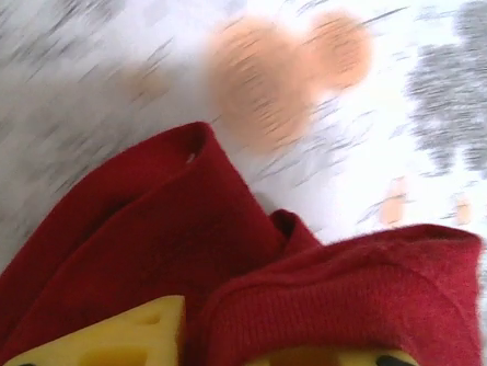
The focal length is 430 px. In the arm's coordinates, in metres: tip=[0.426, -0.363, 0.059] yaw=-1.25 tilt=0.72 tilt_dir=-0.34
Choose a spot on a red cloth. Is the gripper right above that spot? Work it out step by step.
Red cloth: at (162, 222)
Where the gripper would land: (162, 293)
Error right in the picture ≈ 0.000 m
Error up in the picture ≈ 0.019 m
Picture right, in the arm's axes = (cos(yaw), sin(yaw)) = (cos(-1.25), sin(-1.25)) = (0.315, -0.949)
Picture up, in the arm's axes = (-sin(yaw), cos(yaw)) = (0.949, 0.315)
Move = error right × picture right + error up × picture up = 0.000 × (0.315, -0.949) + 0.019 × (0.949, 0.315) = (0.018, 0.006) m
Target = tip + move = (0.426, -0.363) + (0.018, 0.006) = (0.444, -0.357) m
Distance to move = √(0.018² + 0.006²) = 0.019 m
Lined up (within 0.02 m)? 0.019 < 0.02, so yes
